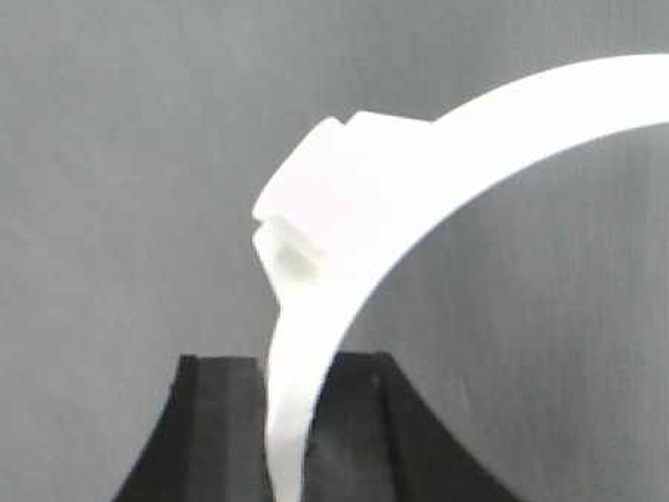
### Please tell me the depth of pixel <484, 149> as seen from the camera.
102 millimetres

### From this vantage point, how far off is pixel <478, 124>?
105 millimetres

### How far from pixel <654, 83> is the flat dark-grey pad strip at pixel <226, 474>?
80 millimetres

### Let me check the distance from pixel <442, 401> to pixel <579, 450>.
46 millimetres

### Of pixel <442, 401> and the flat dark-grey pad strip at pixel <226, 474>, which is a longer way from the camera?
pixel <442, 401>

